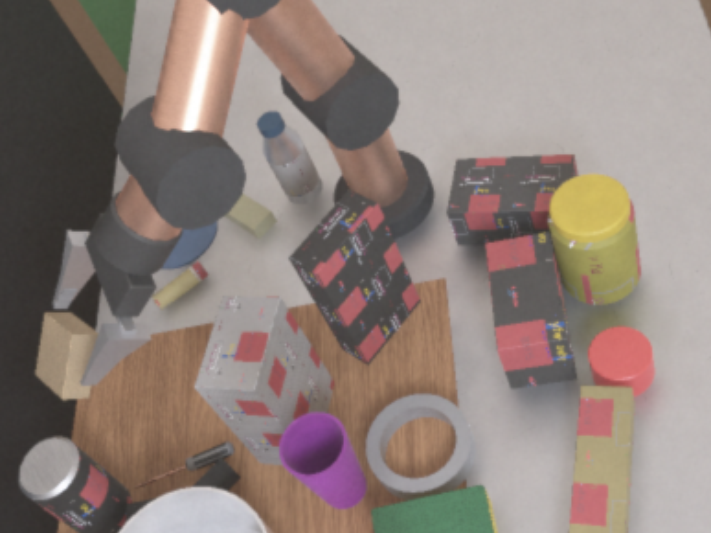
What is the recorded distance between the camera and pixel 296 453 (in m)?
0.948

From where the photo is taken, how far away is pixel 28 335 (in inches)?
61.18

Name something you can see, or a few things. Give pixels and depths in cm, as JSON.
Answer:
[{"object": "cup", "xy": [316, 453], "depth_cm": 97.4}, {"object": "can", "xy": [74, 489], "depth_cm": 95.4}, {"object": "box", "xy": [599, 502], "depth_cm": 87.7}]

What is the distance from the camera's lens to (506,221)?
1067 mm

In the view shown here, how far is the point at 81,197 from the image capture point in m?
1.834

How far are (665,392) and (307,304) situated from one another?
0.395m

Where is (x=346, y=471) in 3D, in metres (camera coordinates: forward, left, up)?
(0.921, 0.009, -0.188)

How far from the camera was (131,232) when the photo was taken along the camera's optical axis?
0.912 metres

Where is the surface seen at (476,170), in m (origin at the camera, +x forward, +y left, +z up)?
(1.095, -0.130, 0.104)

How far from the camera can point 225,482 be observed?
1.010m

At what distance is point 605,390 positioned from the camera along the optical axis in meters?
0.935

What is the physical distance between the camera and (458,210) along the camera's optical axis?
3.514ft

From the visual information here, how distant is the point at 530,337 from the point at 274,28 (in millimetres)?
366

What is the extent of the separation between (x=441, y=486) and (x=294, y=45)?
16.97 inches
